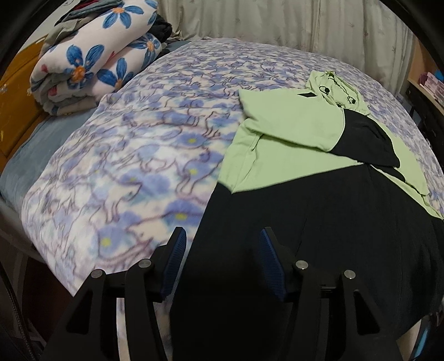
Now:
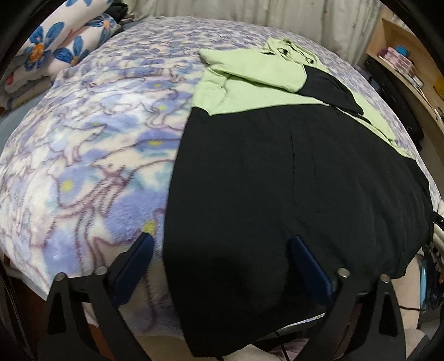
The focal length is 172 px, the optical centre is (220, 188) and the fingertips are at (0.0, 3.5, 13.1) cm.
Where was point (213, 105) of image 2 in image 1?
[238, 178]
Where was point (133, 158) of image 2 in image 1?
[160, 231]
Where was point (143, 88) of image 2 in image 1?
[178, 142]
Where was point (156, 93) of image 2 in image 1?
[189, 152]
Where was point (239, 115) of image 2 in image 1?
[261, 191]
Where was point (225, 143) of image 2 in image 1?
[239, 228]
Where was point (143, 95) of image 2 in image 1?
[178, 152]
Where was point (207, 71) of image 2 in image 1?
[240, 128]
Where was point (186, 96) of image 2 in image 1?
[218, 159]
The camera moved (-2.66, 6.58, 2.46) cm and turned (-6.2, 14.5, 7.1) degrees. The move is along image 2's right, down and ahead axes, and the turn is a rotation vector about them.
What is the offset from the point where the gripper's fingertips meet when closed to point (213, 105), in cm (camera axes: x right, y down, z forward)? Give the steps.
Same point in image 1: (238, 178)
Lens distortion: too large to triangulate
Estimated depth ≈ 19.1 cm
Right of the camera ≈ -0.9 cm
Down from the camera ≈ -10.1 cm
Offset = (right, down, depth) − fingertips = (-0.9, -10.1, 19.1) − (0.0, 3.5, 13.1) = (-0.9, -13.6, 6.0) cm
Between the fingers? no
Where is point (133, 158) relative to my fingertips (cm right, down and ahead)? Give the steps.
Same point in image 1: (160, 231)
Lens distortion: too large to triangulate
Estimated depth ≈ 13.6 cm
Right of the camera ≈ -7.8 cm
Down from the camera ≈ -2.6 cm
Offset = (right, down, depth) − fingertips = (-7.8, -2.6, 13.6) − (0.0, 3.5, 13.1) = (-7.8, -6.1, 0.5) cm
Between the fingers? no
